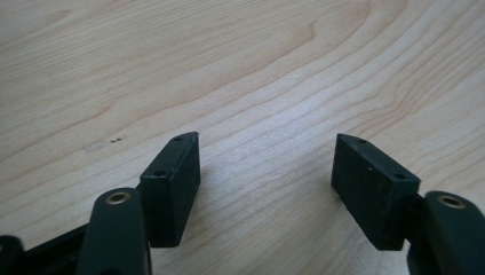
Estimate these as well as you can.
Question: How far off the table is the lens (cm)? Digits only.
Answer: 10.2

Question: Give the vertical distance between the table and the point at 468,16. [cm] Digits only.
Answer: 0.0

